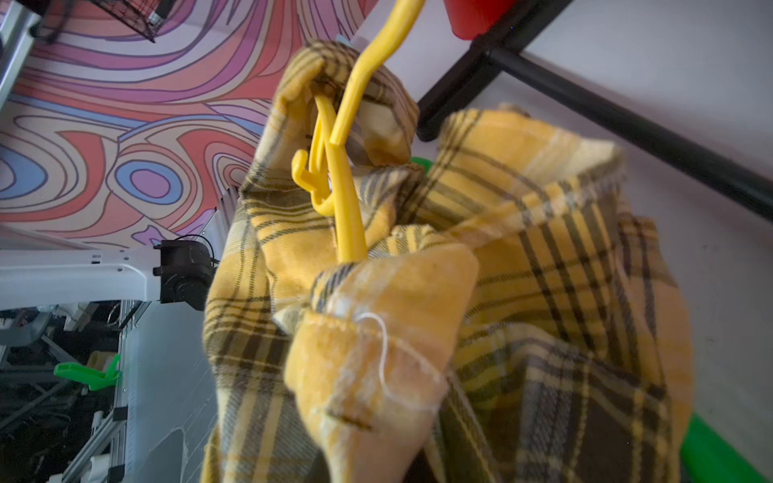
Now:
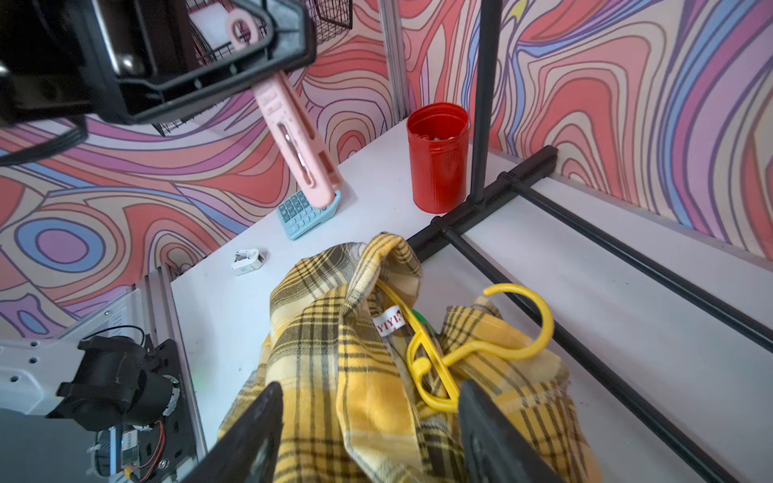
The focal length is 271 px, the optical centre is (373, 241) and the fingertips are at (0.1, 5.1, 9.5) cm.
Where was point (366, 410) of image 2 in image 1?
[286, 275]
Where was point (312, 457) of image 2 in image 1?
[243, 311]
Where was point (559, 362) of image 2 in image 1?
[605, 152]
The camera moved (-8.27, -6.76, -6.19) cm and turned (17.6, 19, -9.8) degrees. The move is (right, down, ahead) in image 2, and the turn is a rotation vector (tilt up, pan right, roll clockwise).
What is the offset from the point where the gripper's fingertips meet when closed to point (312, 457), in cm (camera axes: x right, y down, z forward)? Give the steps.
Same point in image 1: (243, 311)
Lens distortion: small
Without the rotation = (243, 311) rotated by (-17.6, -19, 9.8) degrees = (44, 404)
Parallax in x = 44 − 312 = -268 px
Pixels from centre = 44 − 373 = -329 px
Depth = (focal length × move right − pixels from centre × move ahead) ÷ parallax = (271 × (-8.27) − (-329) × (-6.19)) ÷ (-268) = (-2241.17 − 2036.51) ÷ (-268) = -4277.68 ÷ (-268) = 16.0 cm
Right of the camera ≈ -3.6 cm
Down from the camera ≈ 12.0 cm
Offset = (right, down, depth) − fingertips = (-3.6, 12.0, 16.0) − (0.1, 5.1, 9.5) = (-3.7, 6.9, 6.5) cm
If I closed now, would that point be between the fingertips? no
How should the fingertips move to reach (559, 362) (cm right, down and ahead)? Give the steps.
Same point in image 1: (605, 152)
Lens distortion: small, but non-square pixels can throw off triangulation
Depth by eye ≈ 20.2 cm
Right of the camera ≈ 13.9 cm
Down from the camera ≈ 8.5 cm
Offset = (right, down, depth) − fingertips = (13.9, 8.5, 20.2) − (0.1, 5.1, 9.5) = (13.8, 3.4, 10.7) cm
If I closed now, would that point be between the fingertips? no
